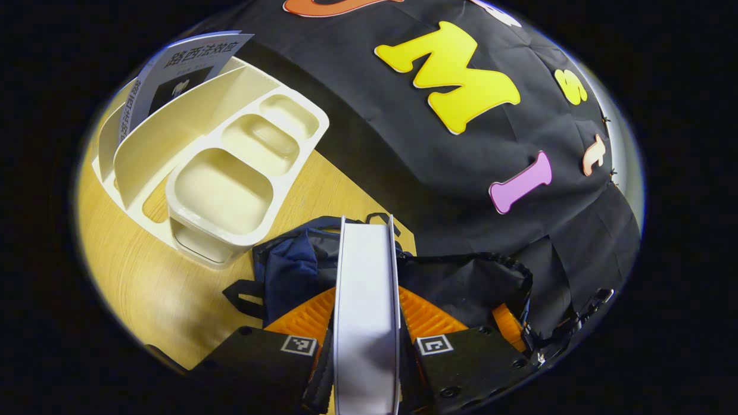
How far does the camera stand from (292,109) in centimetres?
20.7

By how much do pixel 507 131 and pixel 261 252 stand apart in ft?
2.265

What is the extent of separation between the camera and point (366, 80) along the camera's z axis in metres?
0.358

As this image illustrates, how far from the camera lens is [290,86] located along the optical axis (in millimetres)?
348

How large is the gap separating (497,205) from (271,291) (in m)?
0.645

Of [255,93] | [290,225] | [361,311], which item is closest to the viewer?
[361,311]

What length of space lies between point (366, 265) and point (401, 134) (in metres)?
0.429

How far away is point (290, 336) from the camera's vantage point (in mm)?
63

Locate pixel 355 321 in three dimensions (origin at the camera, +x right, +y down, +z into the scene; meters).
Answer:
(-0.008, 0.080, 0.097)

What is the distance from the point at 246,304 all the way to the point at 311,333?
167 millimetres

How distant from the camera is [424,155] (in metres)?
0.489

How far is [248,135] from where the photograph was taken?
0.174 meters

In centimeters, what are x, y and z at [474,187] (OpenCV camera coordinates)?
(32.6, -7.1, 51.6)

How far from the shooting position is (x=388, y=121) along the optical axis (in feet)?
1.418

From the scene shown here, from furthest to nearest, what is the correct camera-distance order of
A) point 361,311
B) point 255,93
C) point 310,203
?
point 310,203
point 255,93
point 361,311

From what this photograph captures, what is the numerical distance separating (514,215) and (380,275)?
632 mm

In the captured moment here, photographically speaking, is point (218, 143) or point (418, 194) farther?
point (418, 194)

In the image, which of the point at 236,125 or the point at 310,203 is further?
the point at 310,203

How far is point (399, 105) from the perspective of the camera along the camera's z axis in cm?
40.5

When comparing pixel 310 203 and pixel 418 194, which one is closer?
pixel 310 203

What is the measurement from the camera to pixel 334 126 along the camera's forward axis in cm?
44.2

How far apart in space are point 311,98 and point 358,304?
1.597 ft

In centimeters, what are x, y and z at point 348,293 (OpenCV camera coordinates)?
(-1.3, 6.4, 11.2)
